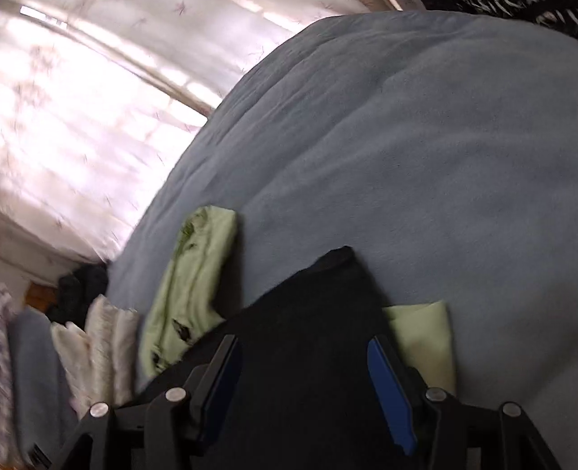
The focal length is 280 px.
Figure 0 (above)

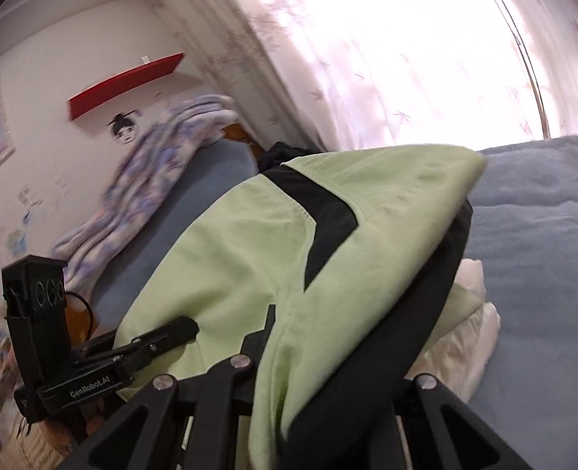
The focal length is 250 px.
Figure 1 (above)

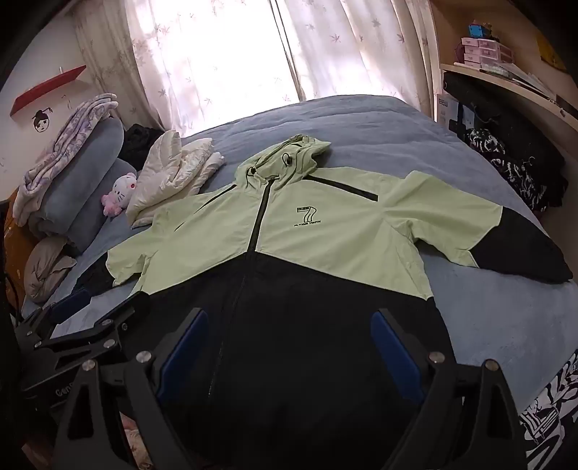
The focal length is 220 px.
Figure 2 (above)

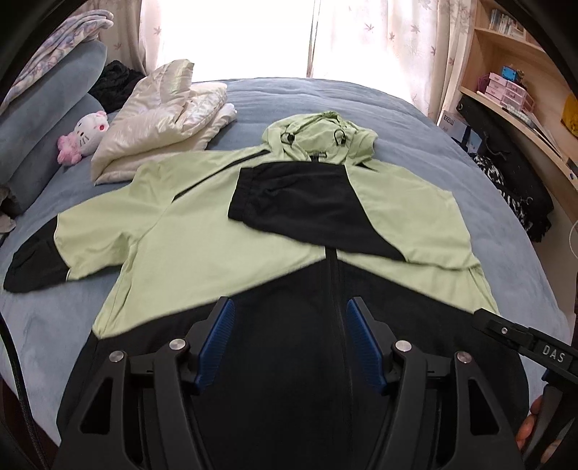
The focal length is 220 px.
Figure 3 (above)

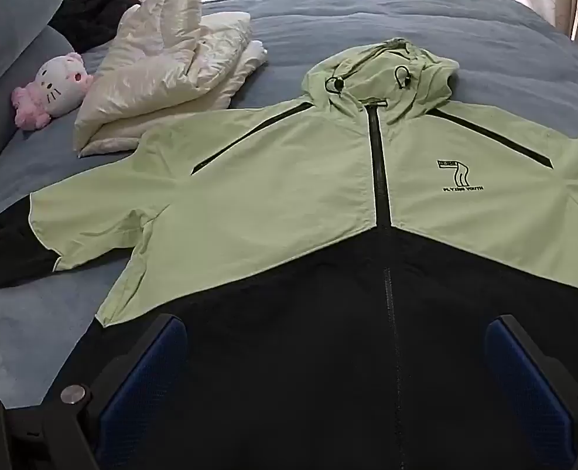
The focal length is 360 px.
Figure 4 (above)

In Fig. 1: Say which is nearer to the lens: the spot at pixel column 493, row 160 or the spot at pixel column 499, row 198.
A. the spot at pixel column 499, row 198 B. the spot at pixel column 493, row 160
A
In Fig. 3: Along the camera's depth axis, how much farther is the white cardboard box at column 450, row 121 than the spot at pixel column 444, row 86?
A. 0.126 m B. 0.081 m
A
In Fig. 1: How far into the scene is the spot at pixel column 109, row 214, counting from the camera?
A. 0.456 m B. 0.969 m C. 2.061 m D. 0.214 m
A
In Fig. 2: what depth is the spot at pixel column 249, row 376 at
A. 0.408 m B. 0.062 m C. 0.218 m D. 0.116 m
C
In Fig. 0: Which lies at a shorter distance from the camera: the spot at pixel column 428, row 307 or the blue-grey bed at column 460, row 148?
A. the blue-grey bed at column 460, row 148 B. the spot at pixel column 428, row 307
B
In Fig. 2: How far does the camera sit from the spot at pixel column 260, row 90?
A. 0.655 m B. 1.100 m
B
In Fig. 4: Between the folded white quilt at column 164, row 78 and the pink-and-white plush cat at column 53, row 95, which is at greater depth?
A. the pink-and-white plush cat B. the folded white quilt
A
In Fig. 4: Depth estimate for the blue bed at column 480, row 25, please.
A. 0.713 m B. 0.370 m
A
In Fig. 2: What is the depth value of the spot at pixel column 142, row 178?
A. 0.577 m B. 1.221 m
A
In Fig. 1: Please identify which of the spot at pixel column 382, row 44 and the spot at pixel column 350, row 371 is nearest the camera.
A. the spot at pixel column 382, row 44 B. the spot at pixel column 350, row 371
B
